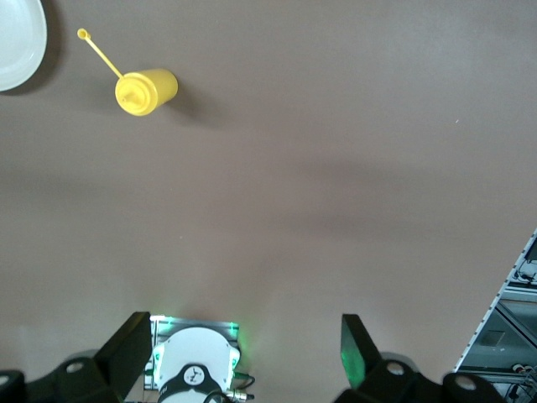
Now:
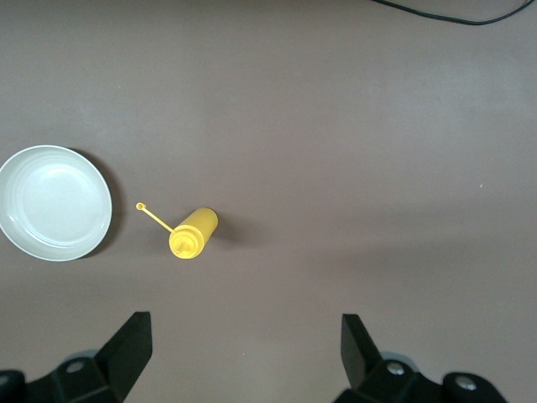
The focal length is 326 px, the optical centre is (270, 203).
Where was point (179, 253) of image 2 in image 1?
[126, 104]
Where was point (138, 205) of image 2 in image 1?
[80, 32]
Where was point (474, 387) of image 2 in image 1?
on the gripper
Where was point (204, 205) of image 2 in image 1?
[164, 66]
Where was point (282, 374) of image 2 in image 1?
[215, 263]
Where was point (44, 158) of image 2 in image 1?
out of view
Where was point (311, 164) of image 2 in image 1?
[296, 50]
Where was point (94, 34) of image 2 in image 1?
out of view
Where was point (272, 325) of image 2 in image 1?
[215, 214]
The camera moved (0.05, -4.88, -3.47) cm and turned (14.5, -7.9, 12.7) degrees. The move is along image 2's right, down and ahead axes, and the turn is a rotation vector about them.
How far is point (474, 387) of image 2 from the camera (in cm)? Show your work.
In image 1: it moves with the camera, so can't triangulate
Depth ≈ 9.3 cm
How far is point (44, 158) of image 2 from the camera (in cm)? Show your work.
In image 1: out of view, so can't triangulate
Depth ≈ 54.5 cm
